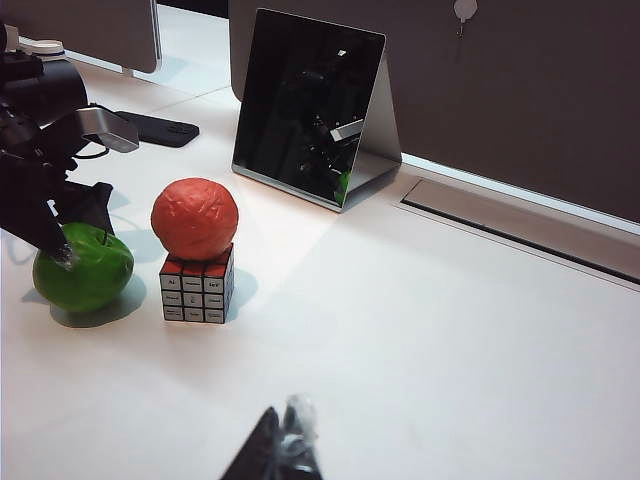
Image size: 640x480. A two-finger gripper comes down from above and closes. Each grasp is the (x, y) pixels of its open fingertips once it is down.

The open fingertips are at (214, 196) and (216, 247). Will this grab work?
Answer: Yes

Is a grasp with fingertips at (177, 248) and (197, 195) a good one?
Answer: Yes

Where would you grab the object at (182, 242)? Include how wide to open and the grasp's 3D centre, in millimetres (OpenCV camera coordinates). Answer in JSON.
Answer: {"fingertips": [[146, 211], [240, 230]], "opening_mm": 89, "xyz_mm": [-119, -16, 407]}

